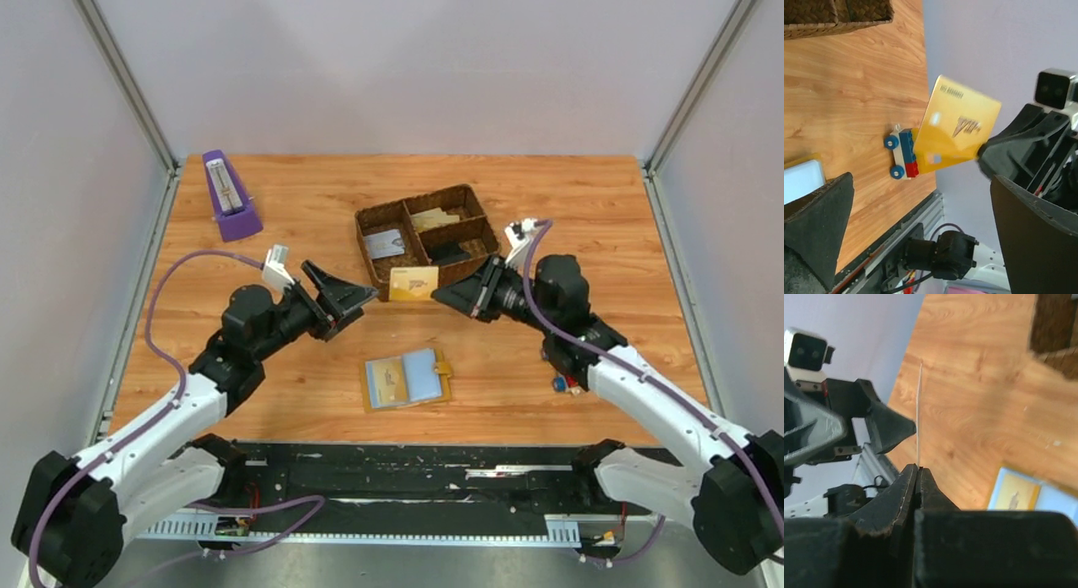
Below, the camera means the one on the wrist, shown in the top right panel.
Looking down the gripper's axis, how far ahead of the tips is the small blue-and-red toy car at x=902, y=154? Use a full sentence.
Ignoring sideways offset, the small blue-and-red toy car at x=902, y=154 is ahead of the fingertips along the gripper's axis by 24.5 centimeters.
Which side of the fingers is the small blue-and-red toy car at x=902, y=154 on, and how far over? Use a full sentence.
The TCP must translate sideways to align with the small blue-and-red toy car at x=902, y=154, by 4.1 centimeters left.
